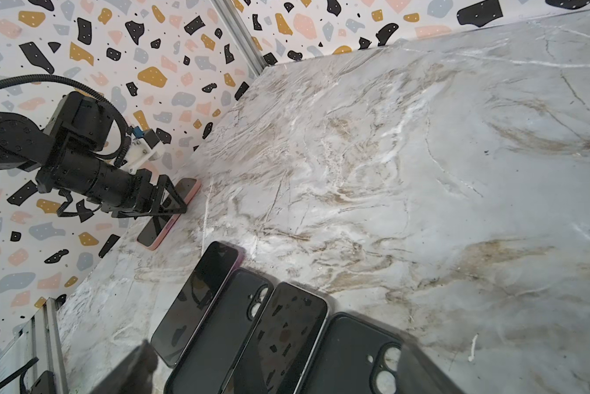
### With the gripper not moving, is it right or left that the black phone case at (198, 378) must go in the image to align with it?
right

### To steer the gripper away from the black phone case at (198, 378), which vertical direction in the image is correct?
up

